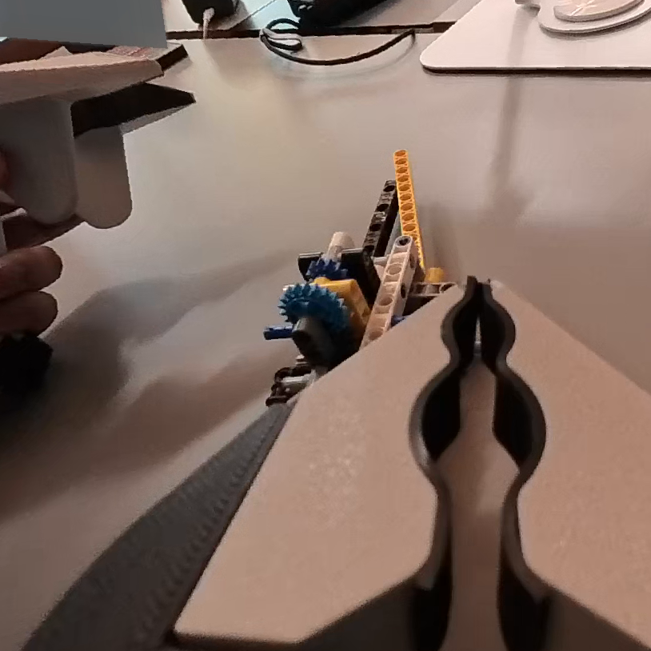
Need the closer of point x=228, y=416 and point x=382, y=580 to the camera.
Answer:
point x=382, y=580
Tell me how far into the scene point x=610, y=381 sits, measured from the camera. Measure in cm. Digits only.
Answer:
9.3
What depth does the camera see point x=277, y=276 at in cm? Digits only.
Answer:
33.4
